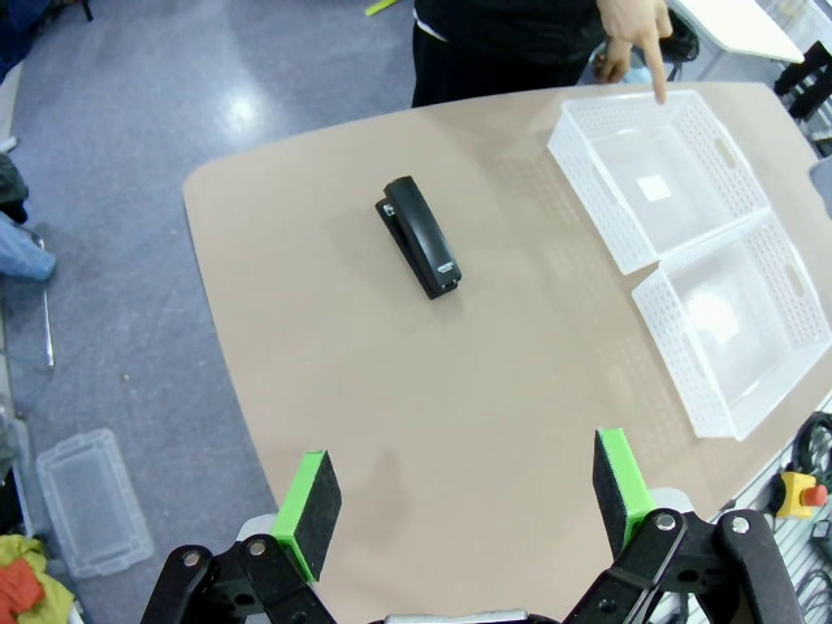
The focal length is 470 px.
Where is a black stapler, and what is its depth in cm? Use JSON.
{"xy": [403, 208], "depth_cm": 43.6}
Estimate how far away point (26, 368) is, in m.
1.16
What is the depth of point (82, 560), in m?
1.01
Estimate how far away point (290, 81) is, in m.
1.64
